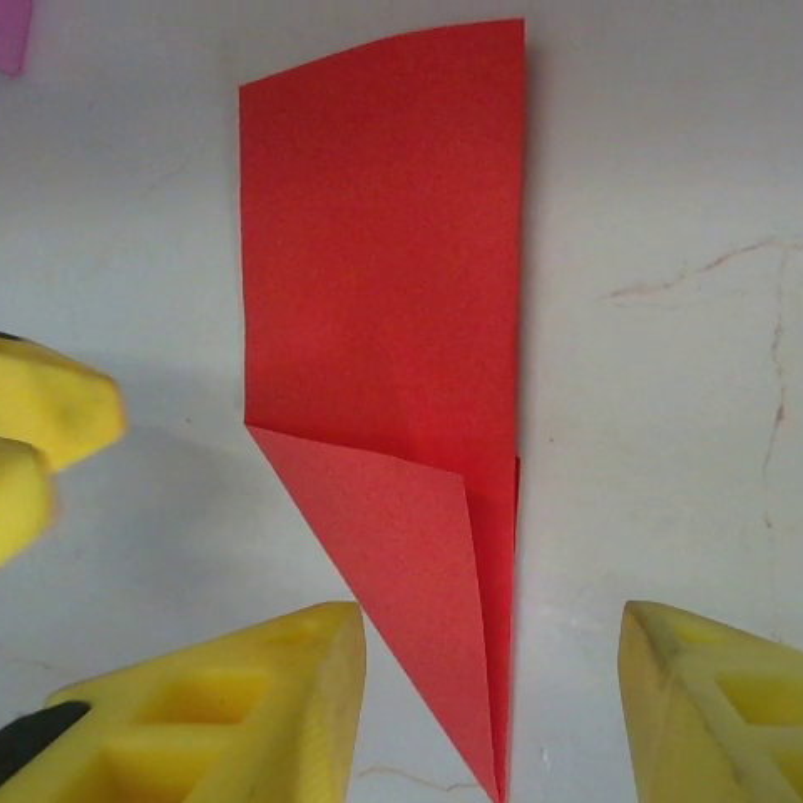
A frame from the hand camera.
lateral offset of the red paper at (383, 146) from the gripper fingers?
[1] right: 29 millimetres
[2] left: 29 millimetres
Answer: [2] left: 29 millimetres
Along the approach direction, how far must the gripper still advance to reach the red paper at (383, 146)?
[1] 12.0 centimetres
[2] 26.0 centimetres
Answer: [1] 12.0 centimetres
